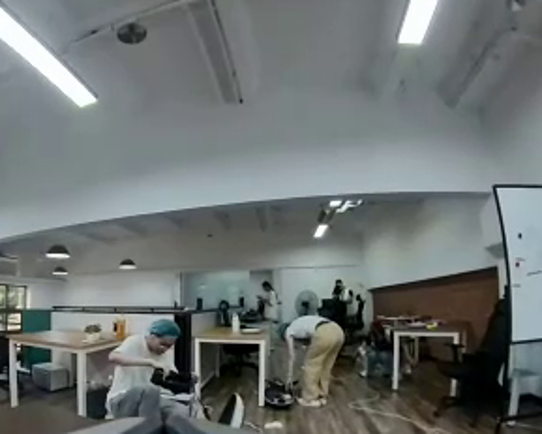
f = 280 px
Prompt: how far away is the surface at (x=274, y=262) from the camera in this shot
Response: 5.60 m

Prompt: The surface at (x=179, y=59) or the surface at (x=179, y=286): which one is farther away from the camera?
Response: The surface at (x=179, y=286)

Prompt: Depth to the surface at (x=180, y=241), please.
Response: 5.16 m

